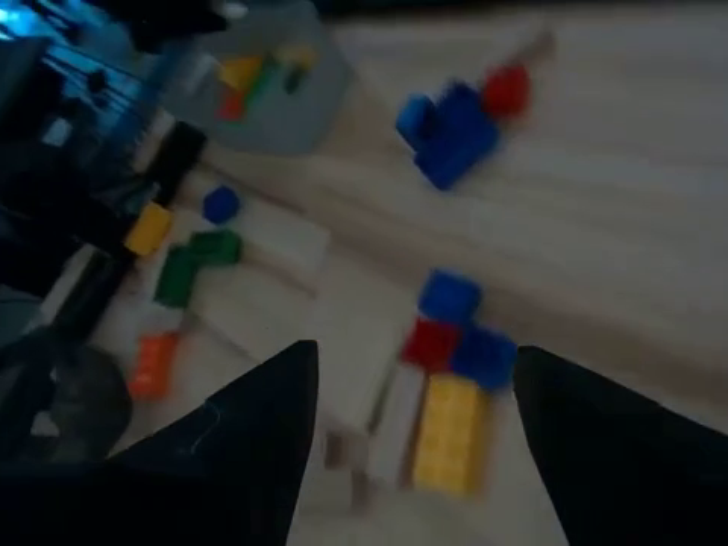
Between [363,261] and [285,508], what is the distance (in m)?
0.34

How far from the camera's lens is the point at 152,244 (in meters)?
0.62

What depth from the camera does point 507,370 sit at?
0.966 ft

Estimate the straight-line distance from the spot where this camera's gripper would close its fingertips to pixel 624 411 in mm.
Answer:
46

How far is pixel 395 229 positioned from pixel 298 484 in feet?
1.09

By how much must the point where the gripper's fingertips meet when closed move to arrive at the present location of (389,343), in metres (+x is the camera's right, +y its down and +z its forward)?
(0.006, 0.034, 0.260)

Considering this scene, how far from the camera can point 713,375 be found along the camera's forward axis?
24.8 cm

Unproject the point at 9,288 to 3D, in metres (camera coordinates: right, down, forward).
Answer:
(-0.639, 0.028, 0.895)

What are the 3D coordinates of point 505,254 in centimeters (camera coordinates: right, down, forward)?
(10.0, -1.3, 34.4)

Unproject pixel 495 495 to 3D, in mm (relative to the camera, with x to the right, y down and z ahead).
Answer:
(77, 130, 285)

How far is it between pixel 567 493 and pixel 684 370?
22.0 centimetres

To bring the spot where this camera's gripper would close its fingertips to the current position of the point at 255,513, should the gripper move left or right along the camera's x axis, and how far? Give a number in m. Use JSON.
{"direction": "left", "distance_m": 0.028}

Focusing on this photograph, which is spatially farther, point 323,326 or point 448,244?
point 323,326

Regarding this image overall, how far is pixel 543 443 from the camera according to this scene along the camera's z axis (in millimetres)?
91

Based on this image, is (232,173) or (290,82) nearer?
(290,82)

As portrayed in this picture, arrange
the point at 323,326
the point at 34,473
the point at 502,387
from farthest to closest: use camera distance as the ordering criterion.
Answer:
1. the point at 323,326
2. the point at 502,387
3. the point at 34,473

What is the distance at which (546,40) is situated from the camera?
15.80 inches

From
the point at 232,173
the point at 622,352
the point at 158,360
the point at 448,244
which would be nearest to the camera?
the point at 622,352

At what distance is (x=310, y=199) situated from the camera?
49.2 centimetres

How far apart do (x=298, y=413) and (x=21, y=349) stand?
24.21 inches

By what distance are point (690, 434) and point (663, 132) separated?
313 mm

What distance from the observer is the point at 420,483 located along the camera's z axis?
0.29 m

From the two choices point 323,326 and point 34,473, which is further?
point 323,326

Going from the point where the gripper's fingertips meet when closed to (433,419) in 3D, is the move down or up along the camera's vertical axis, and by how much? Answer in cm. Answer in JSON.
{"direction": "down", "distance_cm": 7.2}

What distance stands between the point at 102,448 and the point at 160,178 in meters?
0.33

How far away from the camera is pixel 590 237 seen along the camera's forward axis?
0.31 m

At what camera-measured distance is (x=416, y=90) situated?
46.8 cm
